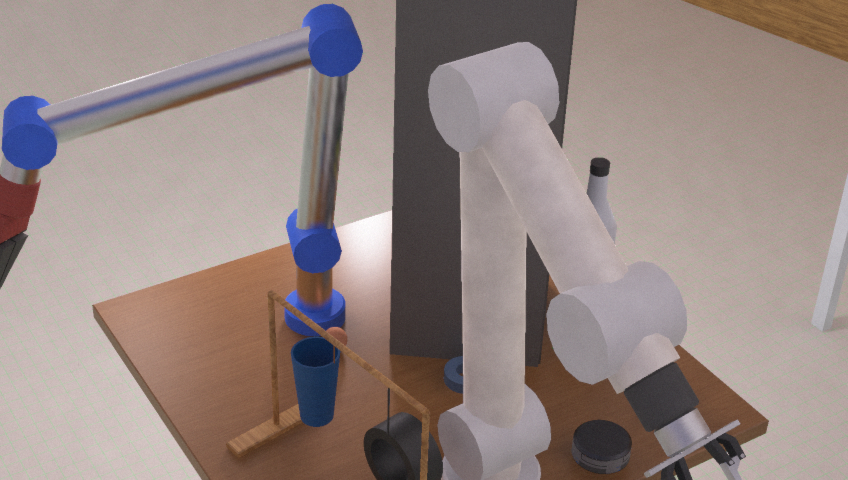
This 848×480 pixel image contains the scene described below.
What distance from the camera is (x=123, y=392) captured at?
130.28 inches

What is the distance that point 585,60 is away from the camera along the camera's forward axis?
4.808m

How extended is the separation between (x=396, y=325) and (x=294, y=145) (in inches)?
87.22

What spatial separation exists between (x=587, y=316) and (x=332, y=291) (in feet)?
2.629

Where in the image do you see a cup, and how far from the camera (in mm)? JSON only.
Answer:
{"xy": [315, 379], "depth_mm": 1816}

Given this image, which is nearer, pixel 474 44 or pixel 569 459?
pixel 474 44

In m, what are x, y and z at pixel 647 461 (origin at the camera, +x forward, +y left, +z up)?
(1.987, -0.326, -0.323)

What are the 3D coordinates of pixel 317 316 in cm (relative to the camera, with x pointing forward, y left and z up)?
(218.7, 17.1, -12.3)

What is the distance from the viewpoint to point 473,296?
173.2 cm

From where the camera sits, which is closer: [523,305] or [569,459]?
[523,305]

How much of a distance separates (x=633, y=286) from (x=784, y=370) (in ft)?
6.825

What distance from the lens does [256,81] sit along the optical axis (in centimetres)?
194.7

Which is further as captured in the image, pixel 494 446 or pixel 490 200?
pixel 494 446

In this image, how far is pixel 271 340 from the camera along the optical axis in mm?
1918

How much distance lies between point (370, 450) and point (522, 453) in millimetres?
207

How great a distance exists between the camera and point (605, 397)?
2.100 meters

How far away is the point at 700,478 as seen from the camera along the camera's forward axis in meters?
3.126

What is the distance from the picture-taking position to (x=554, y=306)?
1.526 metres
